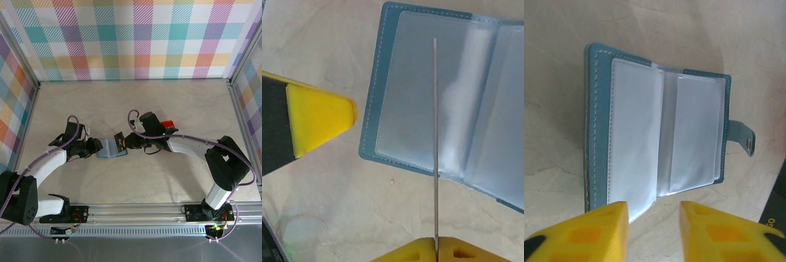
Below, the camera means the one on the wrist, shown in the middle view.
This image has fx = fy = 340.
Is the spot at pixel x=412, y=101 nearer to the camera than the spot at pixel x=303, y=238, or the other way round?
the spot at pixel x=412, y=101
Is the spot at pixel x=470, y=45 nearer to the camera than the spot at pixel x=343, y=139, or the other way round?
the spot at pixel x=470, y=45
Is the spot at pixel x=276, y=236 nearer to the camera than the spot at pixel x=356, y=42, or the other way round?
the spot at pixel x=356, y=42
Estimate the camera's range to the spot at pixel x=452, y=198. I need it in cm.
21.7 cm
Between the spot at pixel x=470, y=45 and the spot at pixel x=412, y=101, what's the distance in cm?
4.9 cm
Measure the straight-line distance from the spot at pixel x=303, y=238 to the spot at pixel x=356, y=42. I need it in cm.
21.7 cm
Estimate, in the real 3D scene, the distance from the spot at pixel x=452, y=198 to the spot at pixel x=343, y=139. I need it in cm.
14.2 cm
